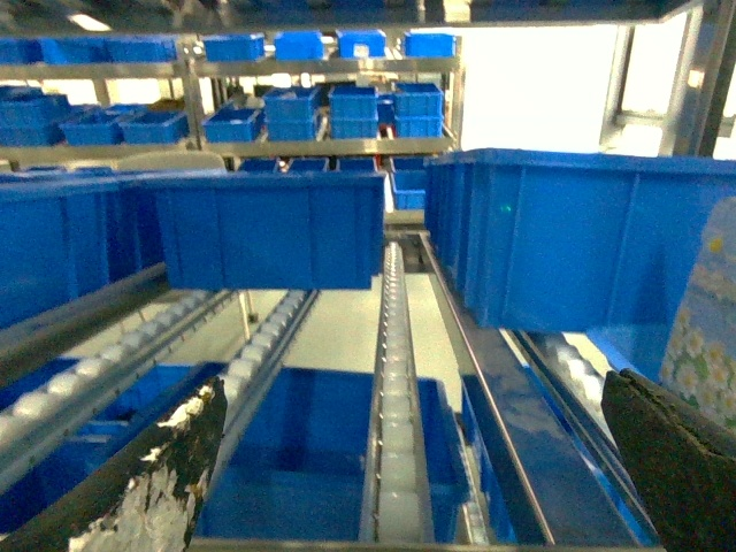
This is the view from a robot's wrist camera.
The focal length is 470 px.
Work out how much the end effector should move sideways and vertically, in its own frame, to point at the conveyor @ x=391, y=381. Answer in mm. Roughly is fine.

right: 4 mm, down: 212 mm

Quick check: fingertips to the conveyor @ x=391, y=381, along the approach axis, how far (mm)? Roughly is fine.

237 mm

